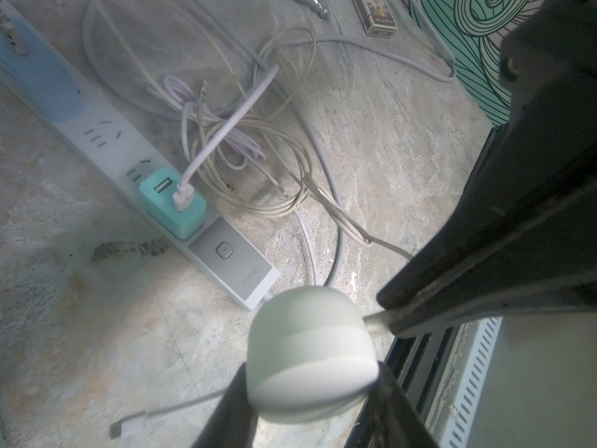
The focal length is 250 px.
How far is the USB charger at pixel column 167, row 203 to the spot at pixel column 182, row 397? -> Somewhere around 154 mm.
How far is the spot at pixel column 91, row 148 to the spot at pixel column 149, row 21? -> Somewhere around 172 mm.
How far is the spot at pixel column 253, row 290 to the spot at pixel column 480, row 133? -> Somewhere around 536 mm.
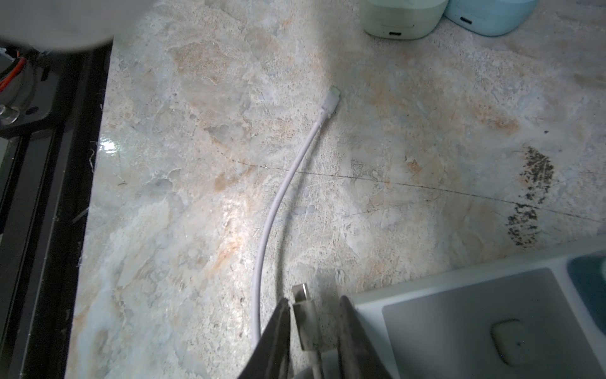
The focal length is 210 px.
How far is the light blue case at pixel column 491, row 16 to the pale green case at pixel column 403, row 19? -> Somewhere around 56 mm.
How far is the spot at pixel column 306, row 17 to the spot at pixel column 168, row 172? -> Somewhere around 159 mm.
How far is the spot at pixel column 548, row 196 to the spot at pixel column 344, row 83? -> Somewhere around 136 mm.
